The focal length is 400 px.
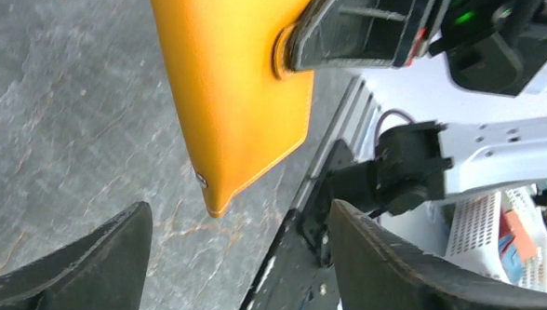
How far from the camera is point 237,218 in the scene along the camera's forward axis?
1.274 ft

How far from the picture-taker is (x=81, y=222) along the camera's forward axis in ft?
0.875

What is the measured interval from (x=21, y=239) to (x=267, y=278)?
22.7 cm

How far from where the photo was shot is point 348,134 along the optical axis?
639 mm

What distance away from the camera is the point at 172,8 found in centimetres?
12.4

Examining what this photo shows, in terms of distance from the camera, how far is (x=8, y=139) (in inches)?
9.72

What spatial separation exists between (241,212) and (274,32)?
0.266 m

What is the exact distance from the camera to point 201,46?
0.130m

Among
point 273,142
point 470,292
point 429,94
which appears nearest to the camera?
point 470,292

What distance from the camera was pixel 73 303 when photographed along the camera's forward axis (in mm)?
76

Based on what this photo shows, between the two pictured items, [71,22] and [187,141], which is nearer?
[187,141]

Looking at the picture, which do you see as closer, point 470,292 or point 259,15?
point 470,292

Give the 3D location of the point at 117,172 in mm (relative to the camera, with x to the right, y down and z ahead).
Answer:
(-120, 14, 301)

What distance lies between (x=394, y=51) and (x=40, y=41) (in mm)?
248

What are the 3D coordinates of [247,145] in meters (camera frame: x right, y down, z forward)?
(-0.010, -0.004, 0.159)

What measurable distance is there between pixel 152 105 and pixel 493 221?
64.7cm

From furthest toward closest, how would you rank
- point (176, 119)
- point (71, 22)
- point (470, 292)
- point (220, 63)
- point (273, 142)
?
point (176, 119)
point (71, 22)
point (273, 142)
point (220, 63)
point (470, 292)

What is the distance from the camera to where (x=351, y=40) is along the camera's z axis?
0.194 meters

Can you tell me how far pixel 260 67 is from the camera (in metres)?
0.151

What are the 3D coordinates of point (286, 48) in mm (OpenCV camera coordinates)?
(5, -41, 157)

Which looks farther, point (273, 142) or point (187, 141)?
point (273, 142)

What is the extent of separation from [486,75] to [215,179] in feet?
0.764

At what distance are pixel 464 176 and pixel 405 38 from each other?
26.3cm
